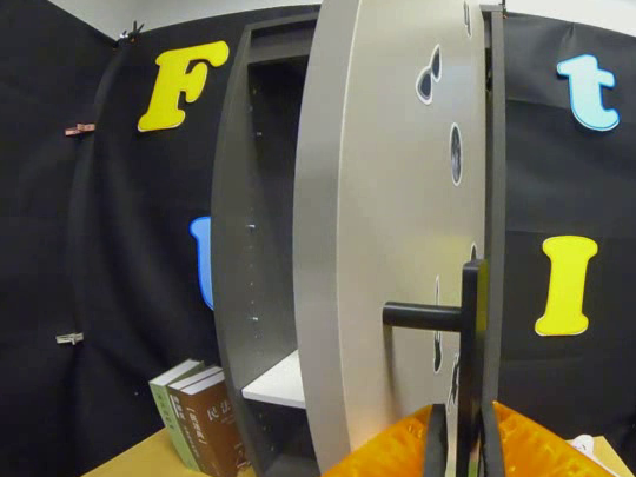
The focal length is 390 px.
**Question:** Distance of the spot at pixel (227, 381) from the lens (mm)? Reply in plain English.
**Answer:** It's about 533 mm away.

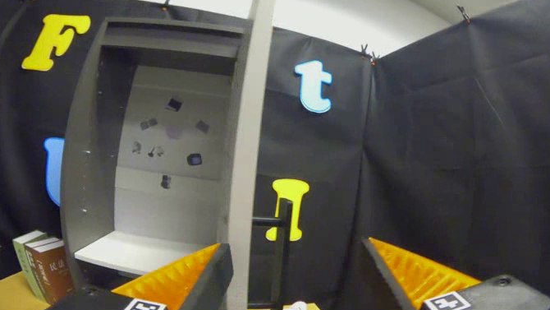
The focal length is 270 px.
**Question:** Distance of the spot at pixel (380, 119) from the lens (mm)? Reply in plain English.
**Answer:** It's about 1201 mm away.

